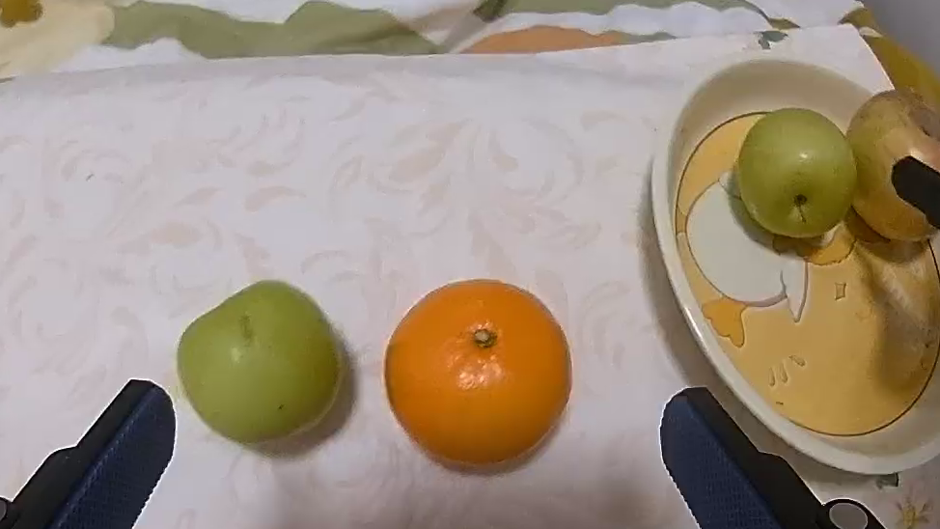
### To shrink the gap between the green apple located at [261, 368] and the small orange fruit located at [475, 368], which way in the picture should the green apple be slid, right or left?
right

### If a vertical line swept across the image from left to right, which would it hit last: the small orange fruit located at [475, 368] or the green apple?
the small orange fruit

